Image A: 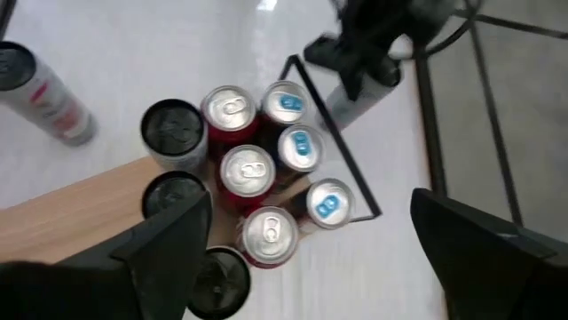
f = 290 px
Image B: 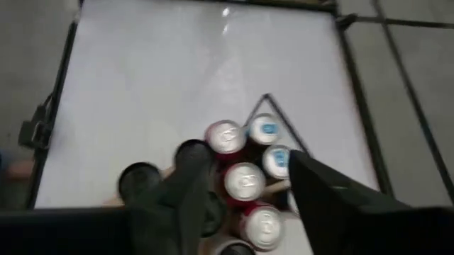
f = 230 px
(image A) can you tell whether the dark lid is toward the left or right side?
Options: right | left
left
